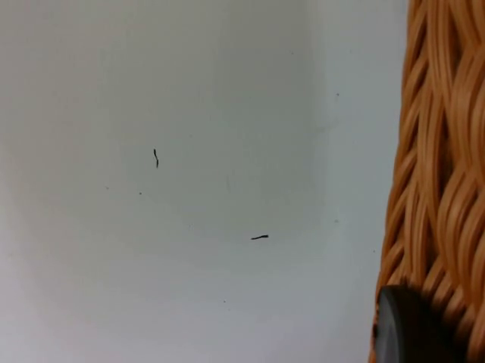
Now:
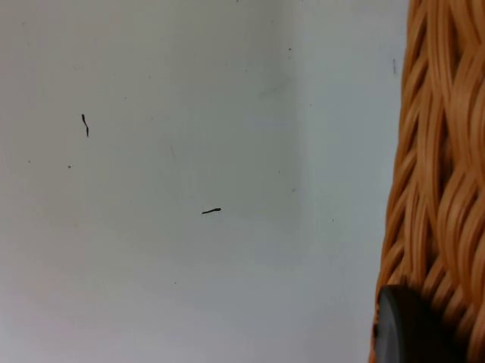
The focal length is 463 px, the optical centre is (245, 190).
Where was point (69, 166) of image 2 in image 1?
[140, 193]
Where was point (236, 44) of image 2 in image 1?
[287, 90]
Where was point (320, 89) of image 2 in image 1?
[363, 131]
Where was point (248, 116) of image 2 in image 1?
[296, 153]
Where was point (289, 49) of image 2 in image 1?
[335, 95]
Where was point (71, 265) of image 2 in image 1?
[136, 279]
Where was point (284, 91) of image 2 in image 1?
[329, 132]
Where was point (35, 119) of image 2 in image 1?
[115, 153]
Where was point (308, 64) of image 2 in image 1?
[352, 108]
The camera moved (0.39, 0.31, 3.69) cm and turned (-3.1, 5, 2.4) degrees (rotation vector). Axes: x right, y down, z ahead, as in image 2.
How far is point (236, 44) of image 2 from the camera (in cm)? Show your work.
In image 1: (287, 90)
Lens distortion: small
Without the rotation = (287, 90) rotated by (3.1, -5, -2.4) degrees = (242, 63)
Shift in y = 63 - 44 = 19 px
Pixels from centre = 63 - 190 = -127 px
Depth = (focal length · move down - pixels from centre · move ahead) / shift = (463 · 0.31 - (-127) · 3.69) / 19 = (143.53 - (-468.63)) / 19 = 612.16 / 19 = 32.2 cm
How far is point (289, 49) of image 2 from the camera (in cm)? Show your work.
In image 1: (335, 95)
Lens distortion: small
Without the rotation = (335, 95) rotated by (3.1, -5, -2.4) degrees = (290, 67)
Shift in y = 67 - 49 = 18 px
Pixels from centre = 67 - 190 = -123 px
Depth = (focal length · move down - pixels from centre · move ahead) / shift = (463 · 0.31 - (-123) · 3.69) / 18 = (143.53 - (-453.87)) / 18 = 597.4 / 18 = 33.2 cm
